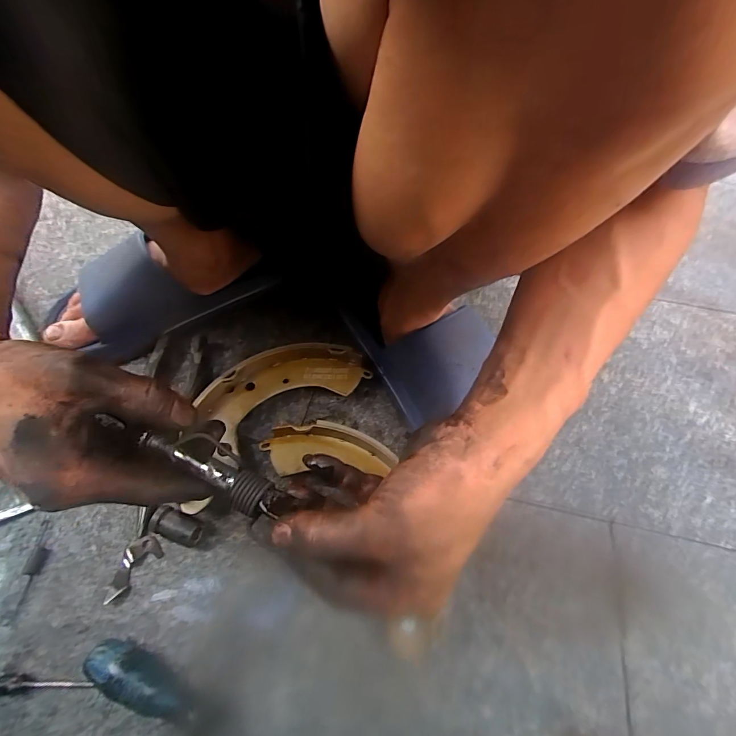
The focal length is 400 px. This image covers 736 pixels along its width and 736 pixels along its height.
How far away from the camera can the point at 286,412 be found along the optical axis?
16.12 inches

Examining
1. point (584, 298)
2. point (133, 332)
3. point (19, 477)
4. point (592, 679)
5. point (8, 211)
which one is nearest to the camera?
point (19, 477)

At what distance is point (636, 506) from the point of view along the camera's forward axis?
0.371 metres

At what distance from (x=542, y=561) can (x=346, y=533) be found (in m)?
0.241

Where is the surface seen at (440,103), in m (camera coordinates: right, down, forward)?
(0.021, -0.078, 0.117)

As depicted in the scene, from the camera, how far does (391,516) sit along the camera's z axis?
7.18 inches

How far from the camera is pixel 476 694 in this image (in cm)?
29.6

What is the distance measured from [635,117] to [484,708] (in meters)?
0.364

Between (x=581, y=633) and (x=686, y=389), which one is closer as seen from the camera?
(x=581, y=633)

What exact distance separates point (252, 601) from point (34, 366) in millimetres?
244

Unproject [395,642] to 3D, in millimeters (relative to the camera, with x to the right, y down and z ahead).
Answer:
(22, 223, 323)

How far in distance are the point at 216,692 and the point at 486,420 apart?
0.279 meters

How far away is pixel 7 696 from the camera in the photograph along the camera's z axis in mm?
281

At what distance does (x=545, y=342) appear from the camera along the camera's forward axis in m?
0.231

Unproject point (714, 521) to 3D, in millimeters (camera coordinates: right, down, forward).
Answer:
(316, 140, 363)

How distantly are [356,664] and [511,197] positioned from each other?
34.8cm

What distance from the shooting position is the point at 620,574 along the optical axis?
0.342 metres

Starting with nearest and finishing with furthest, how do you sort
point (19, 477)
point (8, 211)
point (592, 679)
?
point (19, 477), point (8, 211), point (592, 679)

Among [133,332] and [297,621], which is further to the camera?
[133,332]

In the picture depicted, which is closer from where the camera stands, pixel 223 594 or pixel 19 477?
pixel 19 477

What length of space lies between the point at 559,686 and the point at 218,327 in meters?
0.454

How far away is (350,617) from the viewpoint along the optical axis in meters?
0.334

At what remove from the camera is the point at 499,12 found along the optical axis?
0.091 meters
